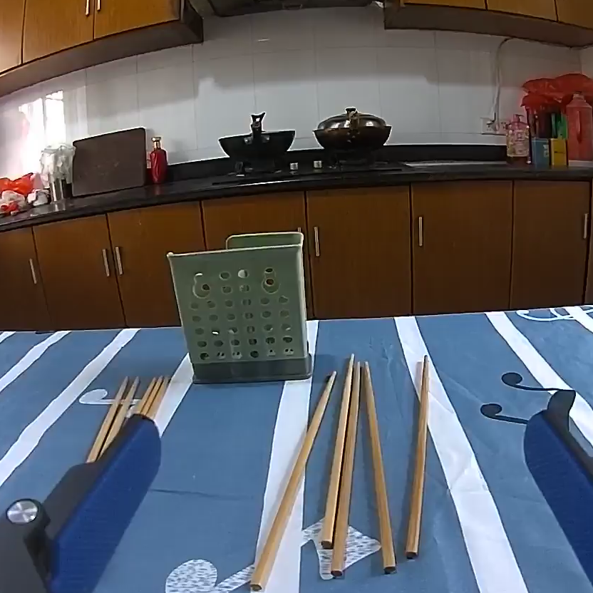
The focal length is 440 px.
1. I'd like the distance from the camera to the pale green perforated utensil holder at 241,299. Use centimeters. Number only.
41.8
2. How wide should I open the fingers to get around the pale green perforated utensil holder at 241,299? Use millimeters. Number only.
128
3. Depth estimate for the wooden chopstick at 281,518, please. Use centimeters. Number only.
26.3
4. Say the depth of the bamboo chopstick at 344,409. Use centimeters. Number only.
38.4
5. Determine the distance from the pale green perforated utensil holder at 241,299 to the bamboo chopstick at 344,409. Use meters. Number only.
0.144
